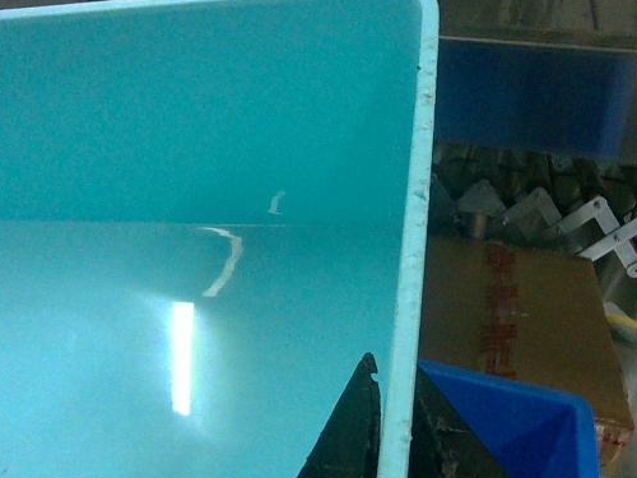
Roughly how far is the spot at <404, 265> from the spot at <404, 371> in the actual scene? A rough figure will do. Don't use digits.
Answer: two centimetres
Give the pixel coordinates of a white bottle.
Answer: not found
Check: the tub near <161, 260> nearer than 30 centimetres to camera? True or false?
Answer: true
What distance separates the spot at <501, 241> from the spot at <601, 205>? A rough figure will do. Don't use digits.
Answer: twenty-one centimetres
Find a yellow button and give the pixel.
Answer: no yellow button visible
Any cardboard box in view? True or false?
Answer: true
